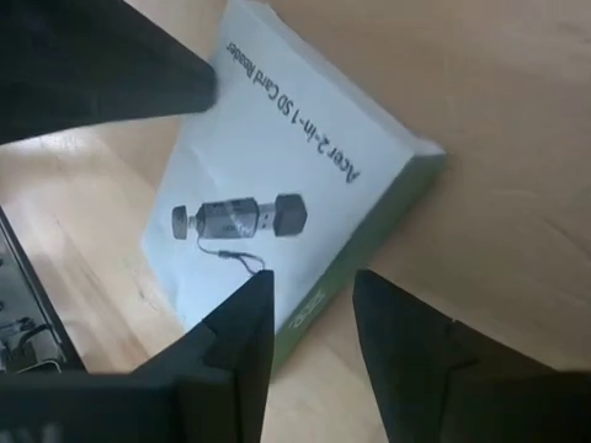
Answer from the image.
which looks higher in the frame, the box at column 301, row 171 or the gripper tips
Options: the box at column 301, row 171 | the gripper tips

the box at column 301, row 171

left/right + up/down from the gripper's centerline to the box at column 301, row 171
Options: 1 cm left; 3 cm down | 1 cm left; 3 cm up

1 cm left; 3 cm up

